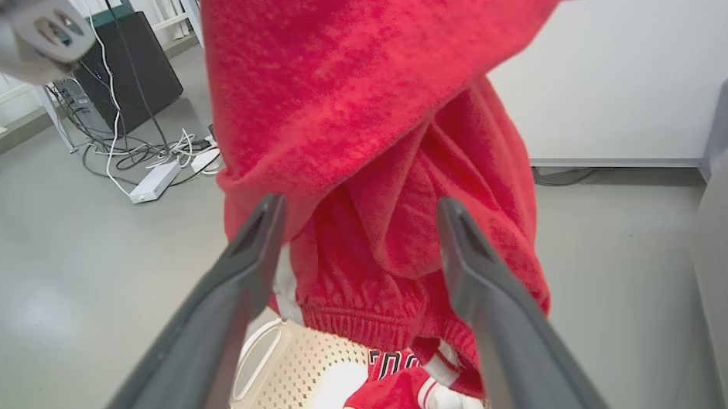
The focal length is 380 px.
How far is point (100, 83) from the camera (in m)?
1.690
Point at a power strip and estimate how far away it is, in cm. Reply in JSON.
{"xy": [148, 191], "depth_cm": 123.1}
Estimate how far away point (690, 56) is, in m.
0.579
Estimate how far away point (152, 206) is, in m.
1.189
